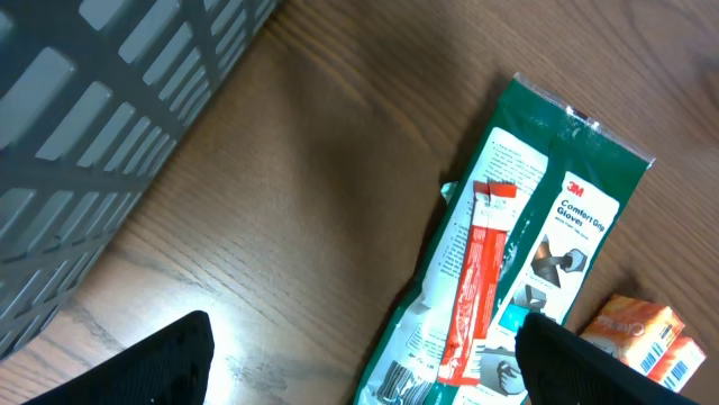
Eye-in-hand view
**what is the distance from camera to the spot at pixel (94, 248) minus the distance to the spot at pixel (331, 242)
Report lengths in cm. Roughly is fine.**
-6

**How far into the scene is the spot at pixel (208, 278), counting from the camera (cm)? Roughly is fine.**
26

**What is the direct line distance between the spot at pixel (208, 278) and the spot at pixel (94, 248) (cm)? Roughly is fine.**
7

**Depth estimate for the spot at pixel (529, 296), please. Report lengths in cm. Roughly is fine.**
28

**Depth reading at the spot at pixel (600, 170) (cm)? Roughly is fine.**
28

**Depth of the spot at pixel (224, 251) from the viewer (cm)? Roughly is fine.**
26

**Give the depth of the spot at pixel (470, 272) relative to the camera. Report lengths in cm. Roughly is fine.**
27

